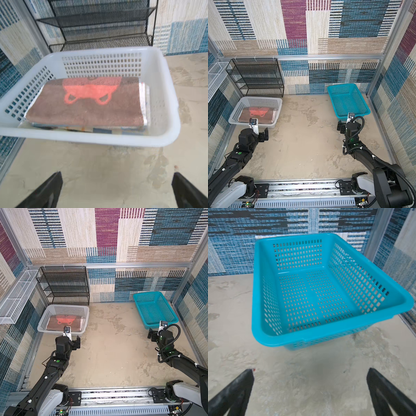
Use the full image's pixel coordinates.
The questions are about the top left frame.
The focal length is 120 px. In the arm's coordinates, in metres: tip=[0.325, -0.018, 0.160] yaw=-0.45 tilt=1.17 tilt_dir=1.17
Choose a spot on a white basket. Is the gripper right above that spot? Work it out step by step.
White basket: at (83, 139)
Where the gripper would land: (126, 188)
Gap right in the image ≈ -0.052 m
Gap up in the image ≈ 0.045 m
Image right, in the arm's axes = (cos(yaw), sin(yaw)) = (cos(-0.45), sin(-0.45)) = (0.900, -0.435)
Image up, in the arm's axes = (-sin(yaw), cos(yaw)) = (0.435, 0.900)
Move = gap right * image right + gap up * image up = -0.052 * (0.900, -0.435) + 0.045 * (0.435, 0.900) = (-0.027, 0.063) m
New position = tip + move = (0.325, -0.018) + (-0.027, 0.063) = (0.298, 0.045) m
Length of the move = sqrt((-0.027)^2 + 0.063^2) = 0.069 m
Lined up (within 0.02 m)? 0.069 >= 0.02, so no
